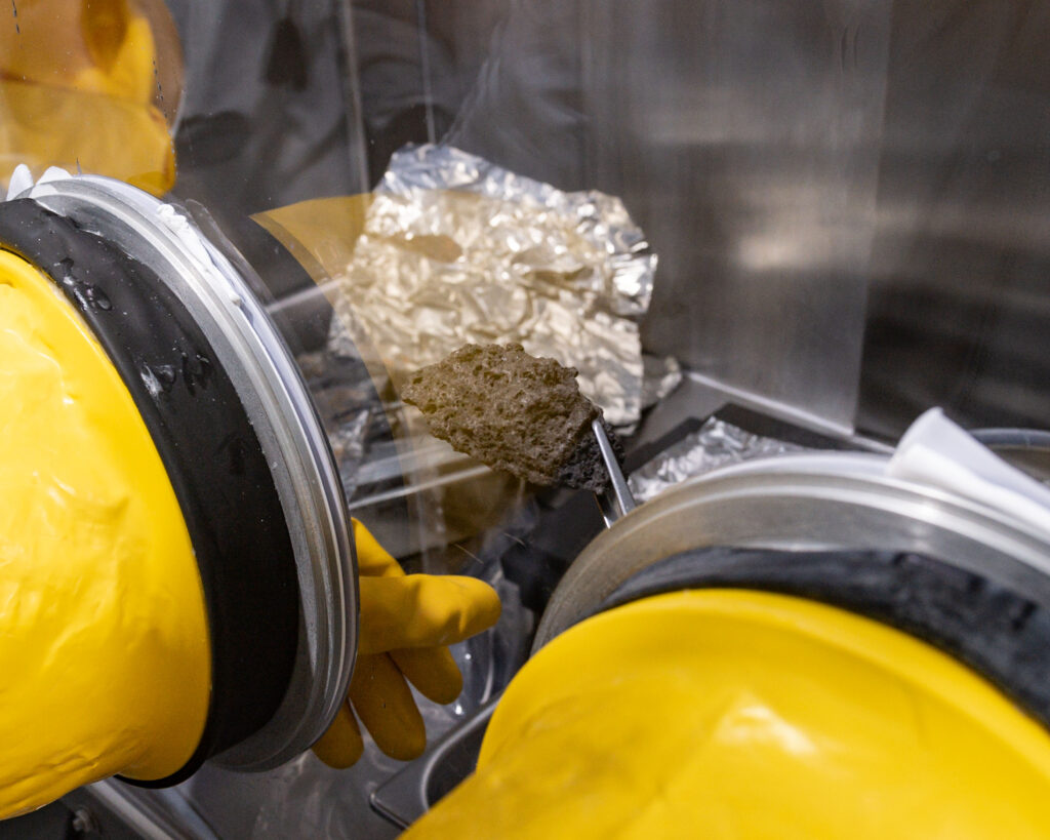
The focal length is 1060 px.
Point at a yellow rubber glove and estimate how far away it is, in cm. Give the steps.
Position in the image: (402, 652)
Edges: (348, 765), (432, 574)
Apparent size = √((432 - 348)² + (765 - 574)²) = 209 px
Actual size ≈ 9.8 cm
Distance = focal length · actual size / apparent size = 1060 · 9.8 / 209 = 49.7 cm
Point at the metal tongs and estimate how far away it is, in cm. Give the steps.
Position in the image: (616, 484)
Edges: (600, 421), (618, 518)
Apparent size = √((618 - 600)² + (518 - 421)²) = 99 px
Actual size ≈ 4.0 cm
Distance = focal length · actual size / apparent size = 1060 · 4.0 / 99 = 42.8 cm
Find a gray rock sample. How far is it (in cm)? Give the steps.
Position in the image: (513, 413)
Edges: (420, 369), (619, 455)
Apparent size = √((619 - 420)² + (455 - 369)²) = 217 px
Actual size ≈ 8.8 cm
Distance = focal length · actual size / apparent size = 1060 · 8.8 / 217 = 43.0 cm
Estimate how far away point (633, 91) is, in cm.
73.8
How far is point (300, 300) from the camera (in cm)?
49.4
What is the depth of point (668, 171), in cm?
74.5
